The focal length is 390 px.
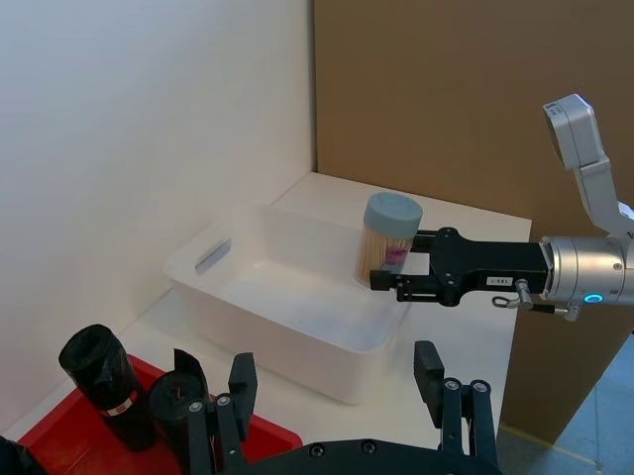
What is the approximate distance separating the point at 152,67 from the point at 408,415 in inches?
20.69

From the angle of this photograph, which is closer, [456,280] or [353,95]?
[456,280]

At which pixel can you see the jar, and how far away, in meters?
(388,237), 0.340 meters

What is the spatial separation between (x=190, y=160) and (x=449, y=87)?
0.471 m

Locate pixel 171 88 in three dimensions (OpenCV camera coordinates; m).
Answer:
(-0.199, -0.194, 0.526)

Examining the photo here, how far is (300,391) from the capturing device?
474mm

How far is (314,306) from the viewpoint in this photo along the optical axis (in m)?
0.589

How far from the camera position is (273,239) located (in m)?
0.636

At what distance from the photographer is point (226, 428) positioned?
0.487 ft

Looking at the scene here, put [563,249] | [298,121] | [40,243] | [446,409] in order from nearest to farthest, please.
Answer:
[446,409], [563,249], [40,243], [298,121]

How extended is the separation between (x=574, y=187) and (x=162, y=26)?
703 millimetres

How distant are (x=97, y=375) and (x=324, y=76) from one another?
27.24 inches

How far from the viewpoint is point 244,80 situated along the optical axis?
0.651m

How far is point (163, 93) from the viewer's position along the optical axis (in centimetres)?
51.7

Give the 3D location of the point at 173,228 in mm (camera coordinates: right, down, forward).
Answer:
(-222, -6, 596)

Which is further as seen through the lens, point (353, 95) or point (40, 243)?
point (353, 95)

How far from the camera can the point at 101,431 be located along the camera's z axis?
42.5 centimetres

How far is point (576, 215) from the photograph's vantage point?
2.325 ft
